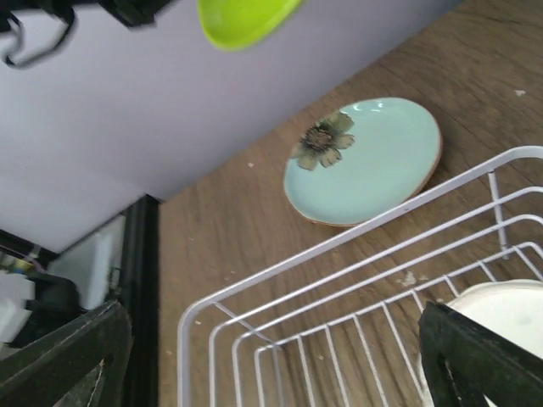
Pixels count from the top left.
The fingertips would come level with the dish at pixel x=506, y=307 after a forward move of 9.9 cm.
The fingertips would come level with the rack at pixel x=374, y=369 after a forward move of 13.2 cm.
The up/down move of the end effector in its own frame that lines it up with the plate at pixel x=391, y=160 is 5.1 cm down.
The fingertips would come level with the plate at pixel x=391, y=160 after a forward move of 31.6 cm.
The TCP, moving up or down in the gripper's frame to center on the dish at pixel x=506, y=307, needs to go 8.4 cm down.
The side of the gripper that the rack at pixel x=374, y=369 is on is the right.
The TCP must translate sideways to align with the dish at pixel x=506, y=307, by 15.4 cm right.
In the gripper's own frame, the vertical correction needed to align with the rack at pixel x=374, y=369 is 18.6 cm down.
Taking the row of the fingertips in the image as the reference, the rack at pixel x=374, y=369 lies below it.
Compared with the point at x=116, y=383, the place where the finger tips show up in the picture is higher.
